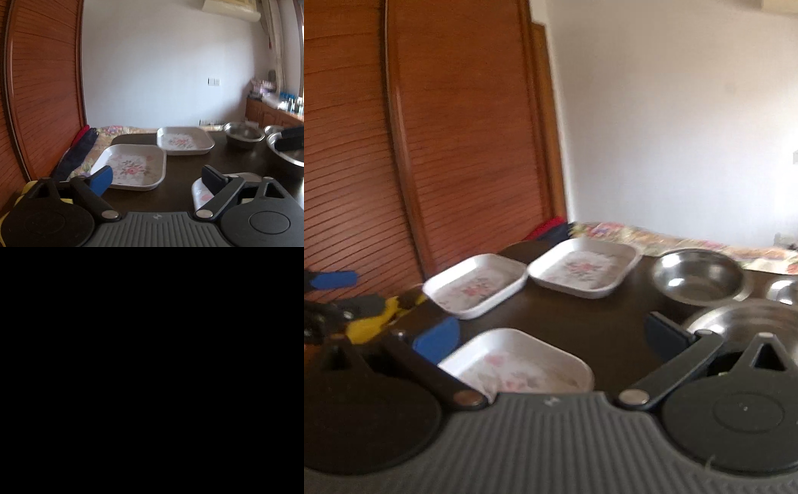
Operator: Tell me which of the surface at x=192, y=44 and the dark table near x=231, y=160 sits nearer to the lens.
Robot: dark table near x=231, y=160
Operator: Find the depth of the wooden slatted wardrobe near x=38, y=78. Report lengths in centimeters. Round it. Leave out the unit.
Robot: 58
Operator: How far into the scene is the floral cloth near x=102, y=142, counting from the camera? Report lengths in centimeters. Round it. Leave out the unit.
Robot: 105
